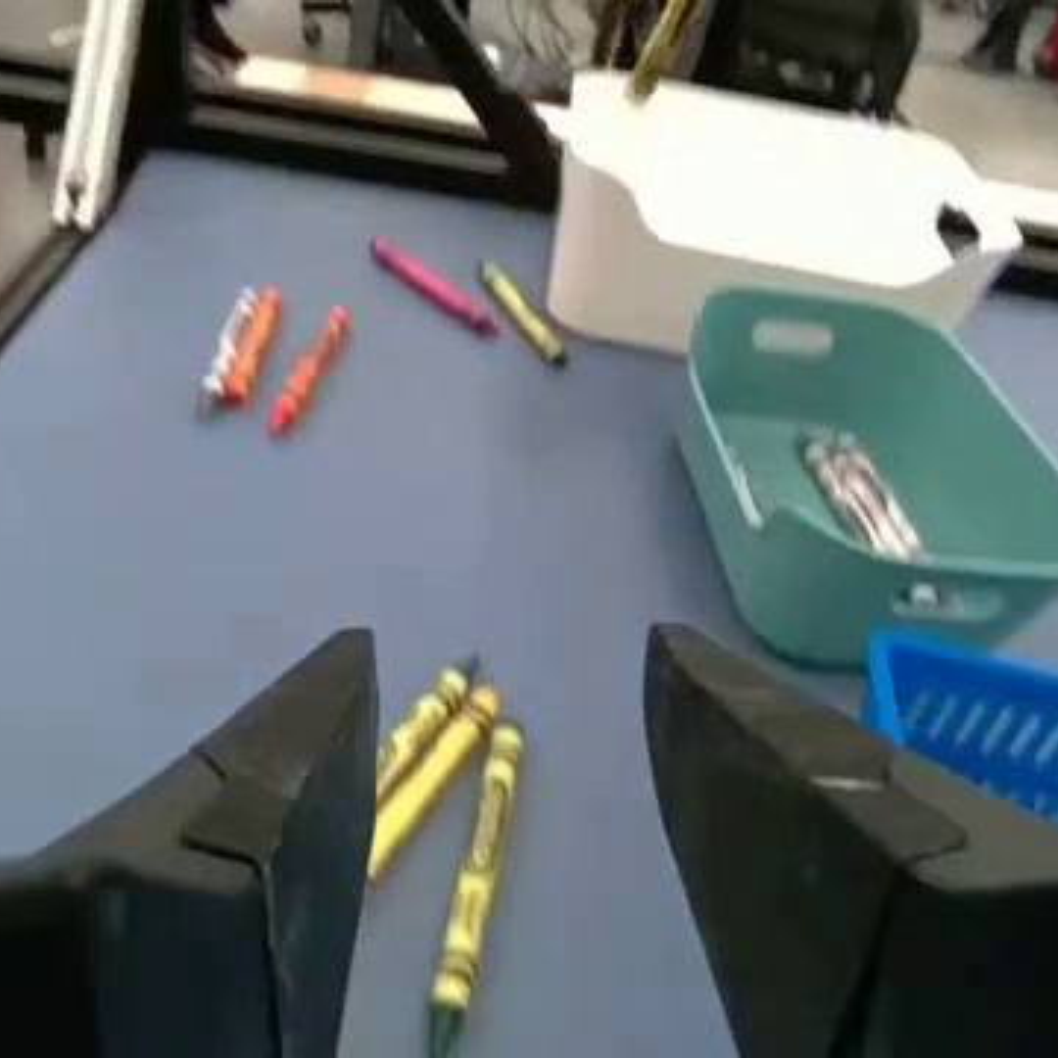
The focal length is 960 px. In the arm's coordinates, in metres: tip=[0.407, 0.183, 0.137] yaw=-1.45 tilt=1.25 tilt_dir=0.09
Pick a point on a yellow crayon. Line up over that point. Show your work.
Yellow crayon: pixel (412, 797)
Going straight down, the gripper lands: below the image
Error right in the image: about 0.002 m
Error up in the image: about 0.073 m
Image right, in the arm's axes = (cos(yaw), sin(yaw)) = (cos(-1.45), sin(-1.45)) = (0.121, -0.993)
Image up, in the arm's axes = (-sin(yaw), cos(yaw)) = (0.993, 0.121)
Move = error right * image right + error up * image up = 0.002 * (0.121, -0.993) + 0.073 * (0.993, 0.121) = (0.073, 0.007) m
Goal = tip + move = (0.407, 0.183) + (0.073, 0.007) = (0.480, 0.190) m
Length of the move = sqrt(0.073^2 + 0.007^2) = 0.073 m
Already lined up (within 0.02 m)? 0.073 >= 0.02, so no
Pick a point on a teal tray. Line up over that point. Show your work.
Teal tray: pixel (812, 365)
Going straight down, the gripper lands: below the image
Error right in the image: about 0.162 m
Error up in the image: about 0.273 m
Image right, in the arm's axes = (cos(yaw), sin(yaw)) = (cos(-1.45), sin(-1.45)) = (0.121, -0.993)
Image up, in the arm's axes = (-sin(yaw), cos(yaw)) = (0.993, 0.121)
Move = error right * image right + error up * image up = 0.162 * (0.121, -0.993) + 0.273 * (0.993, 0.121) = (0.291, -0.128) m
Goal = tip + move = (0.407, 0.183) + (0.291, -0.128) = (0.698, 0.055) m
Length of the move = sqrt(0.291^2 + (-0.128)^2) = 0.318 m
Already lined up (within 0.02 m)? 0.318 >= 0.02, so no
